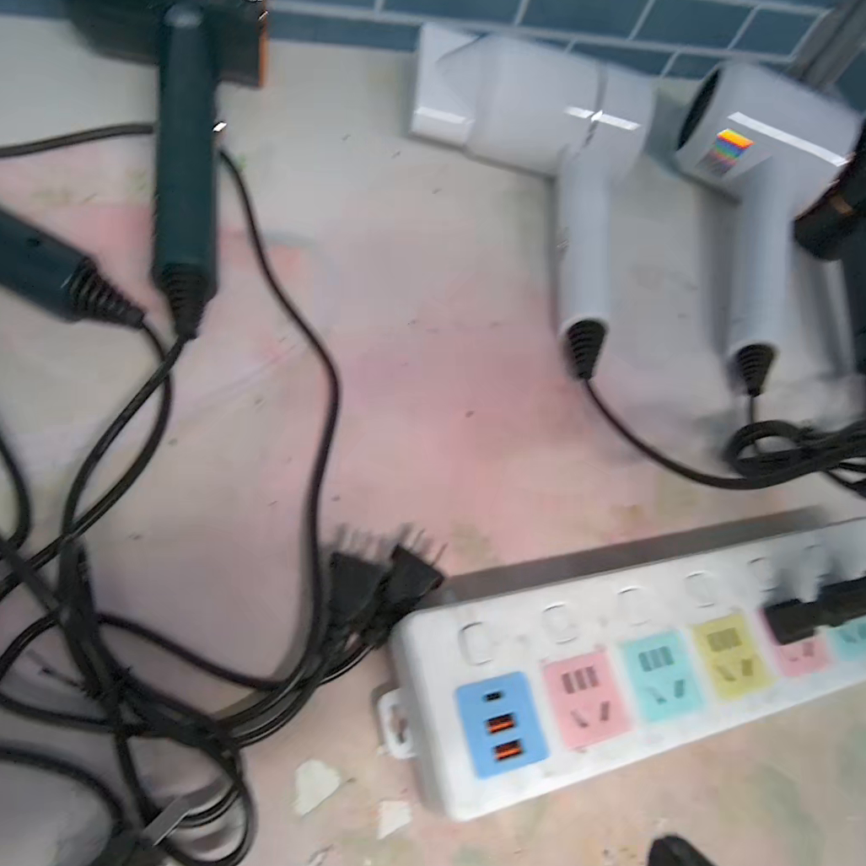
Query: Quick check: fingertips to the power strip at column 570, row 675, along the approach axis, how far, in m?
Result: The power strip at column 570, row 675 is 0.126 meters ahead.
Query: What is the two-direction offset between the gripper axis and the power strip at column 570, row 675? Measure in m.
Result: Go 0.072 meters right and 0.079 meters down.
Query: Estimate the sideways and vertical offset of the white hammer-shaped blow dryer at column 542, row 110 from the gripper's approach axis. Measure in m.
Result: Go 0.090 meters right and 0.143 meters up.
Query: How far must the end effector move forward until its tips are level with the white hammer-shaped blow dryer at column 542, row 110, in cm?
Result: About 37.4 centimeters, forward only.
